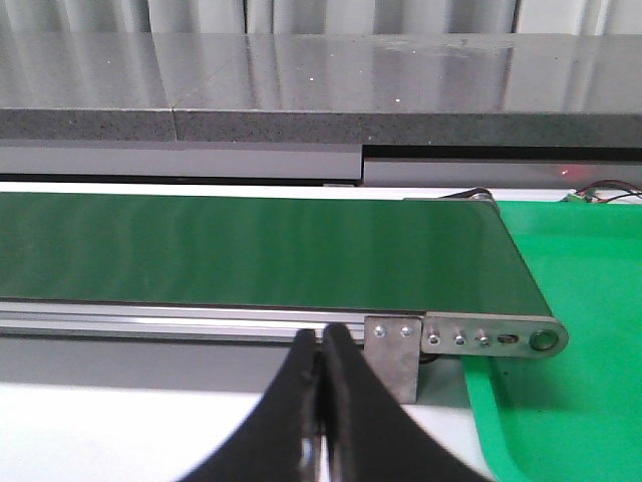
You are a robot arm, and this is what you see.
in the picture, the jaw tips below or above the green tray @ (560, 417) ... above
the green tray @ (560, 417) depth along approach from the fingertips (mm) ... 151
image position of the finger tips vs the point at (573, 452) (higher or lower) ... higher
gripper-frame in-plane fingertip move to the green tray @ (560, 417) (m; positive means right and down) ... (0.146, 0.146)
